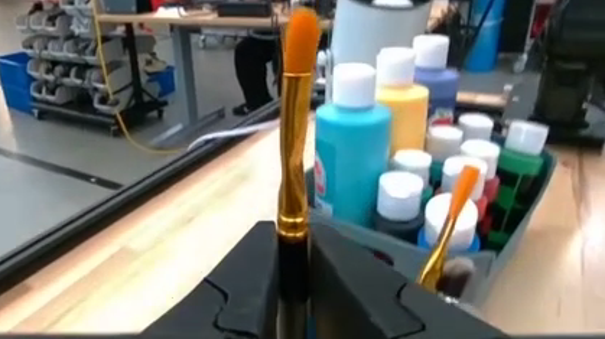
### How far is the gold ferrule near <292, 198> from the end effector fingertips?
1.7 centimeters

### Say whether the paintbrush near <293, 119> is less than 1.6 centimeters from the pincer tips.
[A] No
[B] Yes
A

